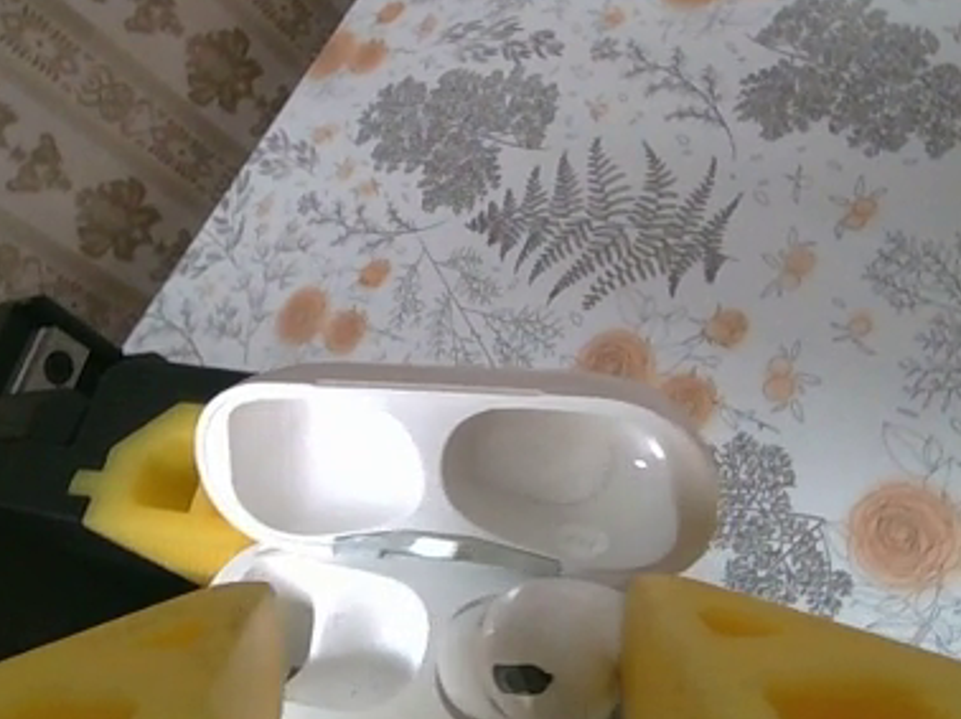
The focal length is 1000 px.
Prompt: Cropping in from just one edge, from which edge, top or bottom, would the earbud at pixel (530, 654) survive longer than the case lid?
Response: Top.

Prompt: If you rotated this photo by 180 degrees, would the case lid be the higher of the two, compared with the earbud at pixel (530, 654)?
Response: No.

